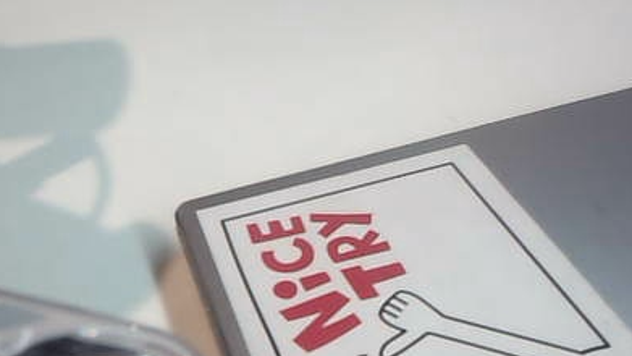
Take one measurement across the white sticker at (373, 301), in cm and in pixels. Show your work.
Real size ~ 9.0 cm
Edges: (248, 342), (554, 243)
Size in pixels = sqrt((554 - 248)**2 + (342 - 243)**2) = 322 px
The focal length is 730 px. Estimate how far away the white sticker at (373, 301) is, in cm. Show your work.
Depth = focal length * real size / size in pixels = 730 * 9.0 / 322 = 20.4 cm
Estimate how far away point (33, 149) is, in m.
0.283
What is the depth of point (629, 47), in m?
0.315
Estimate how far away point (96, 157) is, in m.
0.277
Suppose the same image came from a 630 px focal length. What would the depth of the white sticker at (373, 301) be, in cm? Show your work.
Depth = focal length * real size / size in pixels = 630 * 9.0 / 322 = 17.6 cm
